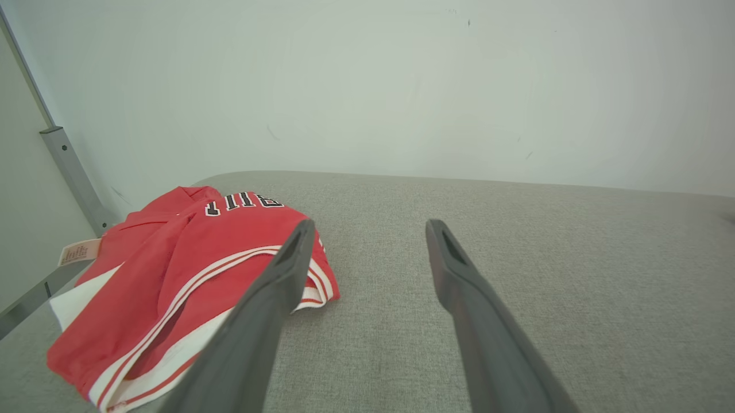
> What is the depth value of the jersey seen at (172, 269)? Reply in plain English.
The distance between the lens and the jersey seen at (172, 269) is 0.216 meters.
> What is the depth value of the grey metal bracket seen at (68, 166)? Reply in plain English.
The distance between the lens and the grey metal bracket seen at (68, 166) is 0.604 meters.
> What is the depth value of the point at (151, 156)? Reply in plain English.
The distance between the lens and the point at (151, 156) is 0.640 meters.
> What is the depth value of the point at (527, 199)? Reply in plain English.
The distance between the lens and the point at (527, 199) is 0.383 meters.
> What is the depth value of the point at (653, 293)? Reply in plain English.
The distance between the lens and the point at (653, 293) is 0.235 meters.
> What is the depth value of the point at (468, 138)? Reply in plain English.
The distance between the lens and the point at (468, 138) is 0.579 meters.
